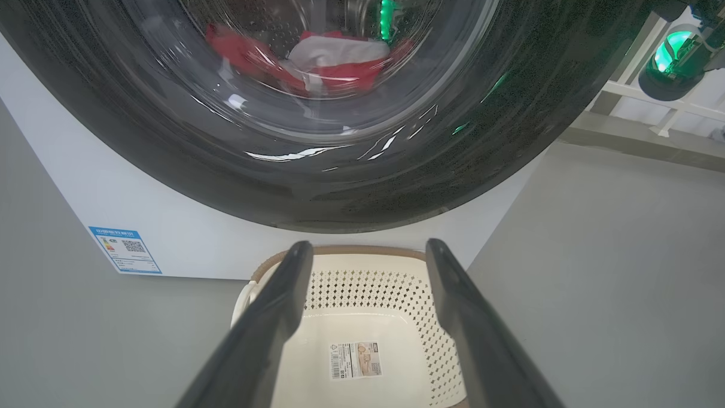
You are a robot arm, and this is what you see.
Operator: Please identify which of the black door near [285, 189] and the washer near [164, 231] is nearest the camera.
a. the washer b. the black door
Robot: b. the black door
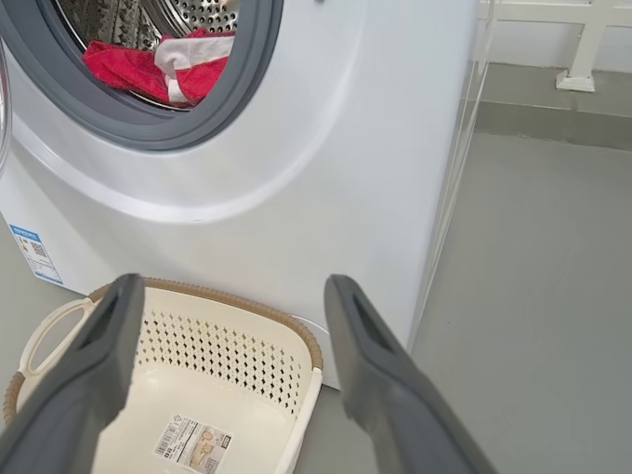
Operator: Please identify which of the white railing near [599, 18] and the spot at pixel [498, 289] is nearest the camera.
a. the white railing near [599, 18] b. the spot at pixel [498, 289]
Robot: b. the spot at pixel [498, 289]
